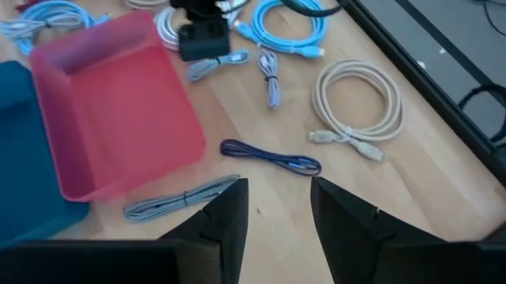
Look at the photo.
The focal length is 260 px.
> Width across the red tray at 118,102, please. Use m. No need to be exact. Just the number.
0.20
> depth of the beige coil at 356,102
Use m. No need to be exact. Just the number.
0.42
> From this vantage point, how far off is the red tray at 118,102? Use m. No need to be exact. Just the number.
0.42
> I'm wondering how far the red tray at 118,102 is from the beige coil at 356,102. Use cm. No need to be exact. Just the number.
39
